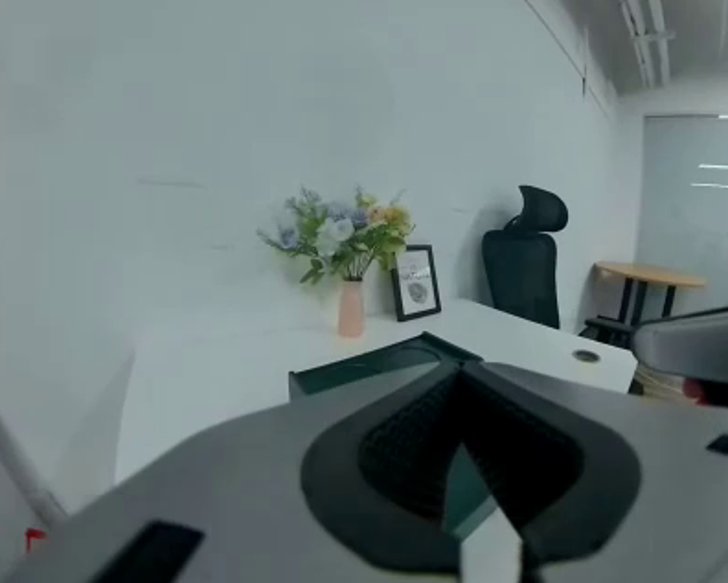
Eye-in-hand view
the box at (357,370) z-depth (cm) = 40.1
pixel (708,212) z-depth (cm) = 125.8
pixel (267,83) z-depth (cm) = 47.7
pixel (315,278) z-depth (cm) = 59.5
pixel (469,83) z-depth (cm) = 71.3
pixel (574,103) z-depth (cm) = 114.1
